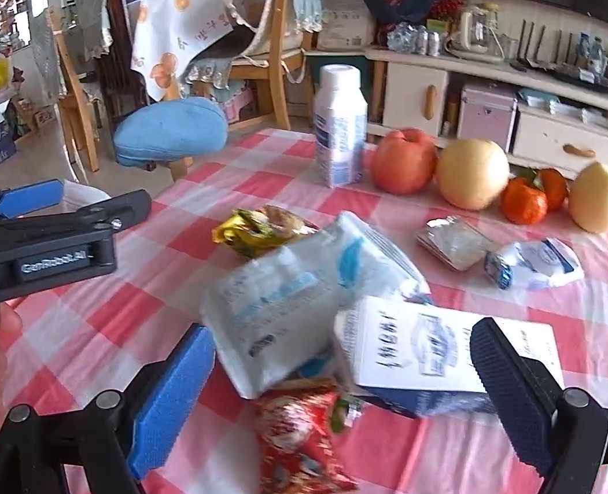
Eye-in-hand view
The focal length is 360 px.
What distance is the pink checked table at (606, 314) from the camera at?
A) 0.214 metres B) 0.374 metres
A)
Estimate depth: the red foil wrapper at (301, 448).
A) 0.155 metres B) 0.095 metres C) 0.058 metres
A)
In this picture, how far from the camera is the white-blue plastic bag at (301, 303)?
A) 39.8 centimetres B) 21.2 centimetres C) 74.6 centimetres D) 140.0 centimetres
B)
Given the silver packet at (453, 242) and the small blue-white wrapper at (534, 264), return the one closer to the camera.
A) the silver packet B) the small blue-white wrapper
B)
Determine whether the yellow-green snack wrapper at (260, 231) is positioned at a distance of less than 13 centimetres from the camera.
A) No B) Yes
A)
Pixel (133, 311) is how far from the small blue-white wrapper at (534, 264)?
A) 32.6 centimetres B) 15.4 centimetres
A)
